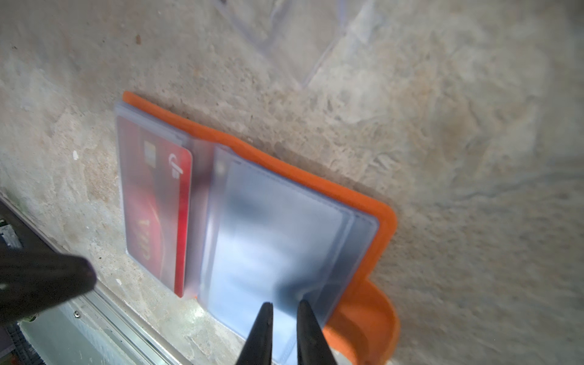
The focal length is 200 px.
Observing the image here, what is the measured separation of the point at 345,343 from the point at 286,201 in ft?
0.221

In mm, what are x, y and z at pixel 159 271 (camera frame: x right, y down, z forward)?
(-76, 44, 128)

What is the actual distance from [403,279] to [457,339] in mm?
27

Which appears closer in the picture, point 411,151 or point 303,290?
point 411,151

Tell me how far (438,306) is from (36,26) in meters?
0.263

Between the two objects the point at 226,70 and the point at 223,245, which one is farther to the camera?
the point at 223,245

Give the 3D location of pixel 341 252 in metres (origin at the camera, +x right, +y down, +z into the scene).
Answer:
(0.024, 0.021, 0.081)

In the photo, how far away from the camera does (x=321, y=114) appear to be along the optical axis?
0.073 meters

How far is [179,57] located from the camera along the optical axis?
0.092 meters

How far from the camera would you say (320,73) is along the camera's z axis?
0.228ft

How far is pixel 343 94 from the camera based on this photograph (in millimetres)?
68

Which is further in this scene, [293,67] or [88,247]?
[88,247]

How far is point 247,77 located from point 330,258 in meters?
0.076

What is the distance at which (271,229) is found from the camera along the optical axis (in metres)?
0.092

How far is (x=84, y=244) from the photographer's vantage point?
20.5cm

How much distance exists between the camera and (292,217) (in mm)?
86

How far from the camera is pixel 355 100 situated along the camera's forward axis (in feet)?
0.221

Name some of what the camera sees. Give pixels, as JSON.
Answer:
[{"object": "empty clear plastic sleeve", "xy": [278, 227]}]
